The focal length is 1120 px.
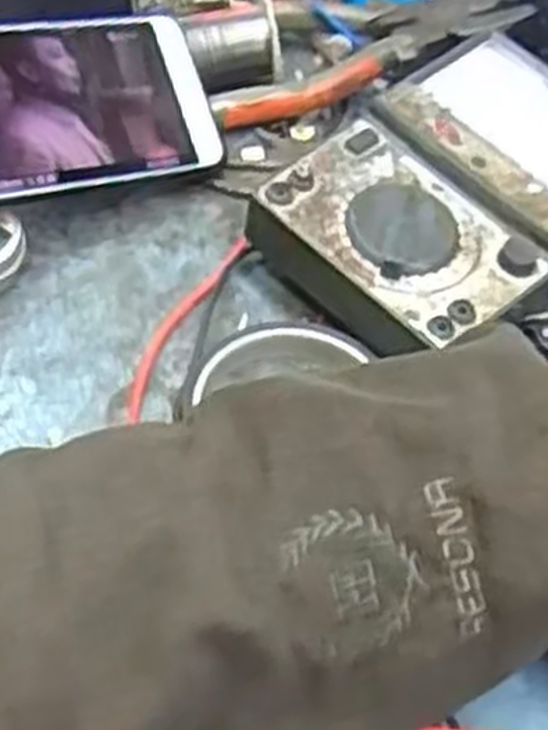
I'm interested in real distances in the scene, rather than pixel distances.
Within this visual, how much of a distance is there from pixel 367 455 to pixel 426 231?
17.5 centimetres

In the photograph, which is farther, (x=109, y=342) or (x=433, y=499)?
(x=109, y=342)

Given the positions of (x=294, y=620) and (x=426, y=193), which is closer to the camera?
(x=294, y=620)

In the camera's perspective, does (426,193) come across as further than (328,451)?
Yes

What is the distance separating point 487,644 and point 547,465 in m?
0.057

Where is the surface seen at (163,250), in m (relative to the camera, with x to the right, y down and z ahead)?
(-0.049, -0.050, 0.500)

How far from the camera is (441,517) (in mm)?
310

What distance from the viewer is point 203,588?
0.975ft

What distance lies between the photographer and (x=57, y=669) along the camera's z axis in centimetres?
29.1

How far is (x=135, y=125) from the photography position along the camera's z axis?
20.13 inches

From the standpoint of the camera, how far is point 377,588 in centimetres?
31.2

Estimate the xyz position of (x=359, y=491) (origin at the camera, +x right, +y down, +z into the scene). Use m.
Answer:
(0.024, 0.035, 0.309)

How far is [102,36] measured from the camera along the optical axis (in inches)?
20.05

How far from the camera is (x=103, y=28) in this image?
1.676 feet

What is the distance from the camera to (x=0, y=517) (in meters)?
0.308

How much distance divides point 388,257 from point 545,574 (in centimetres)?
17.4

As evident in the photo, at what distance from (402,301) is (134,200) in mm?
145

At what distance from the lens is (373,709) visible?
1.070 feet

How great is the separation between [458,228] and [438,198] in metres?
0.017

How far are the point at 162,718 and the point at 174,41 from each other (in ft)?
1.117

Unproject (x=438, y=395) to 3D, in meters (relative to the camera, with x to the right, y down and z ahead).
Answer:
(0.047, 0.009, 0.317)
